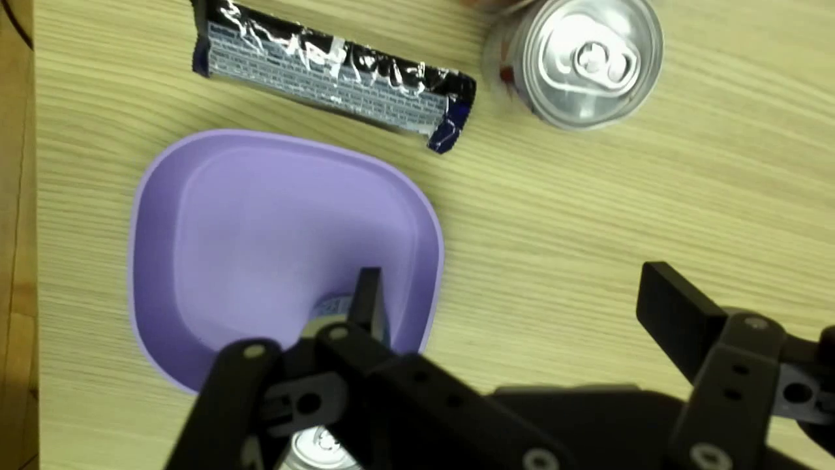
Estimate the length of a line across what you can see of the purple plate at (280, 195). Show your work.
Physical size ≈ 18.7 cm
Edge pixels: (127, 275), (437, 219)
Size in the image = √((437 - 127)² + (275 - 219)²) = 315 px
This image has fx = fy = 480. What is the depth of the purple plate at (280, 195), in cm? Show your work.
Distance = focal length × physical size / size in the image = 480 × 18.7 / 315 = 28.5 cm
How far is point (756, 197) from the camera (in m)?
0.31
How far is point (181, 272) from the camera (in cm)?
31.4
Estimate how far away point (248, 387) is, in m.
0.09
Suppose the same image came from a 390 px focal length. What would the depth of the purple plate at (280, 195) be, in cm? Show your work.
Distance = focal length × physical size / size in the image = 390 × 18.7 / 315 = 23.2 cm
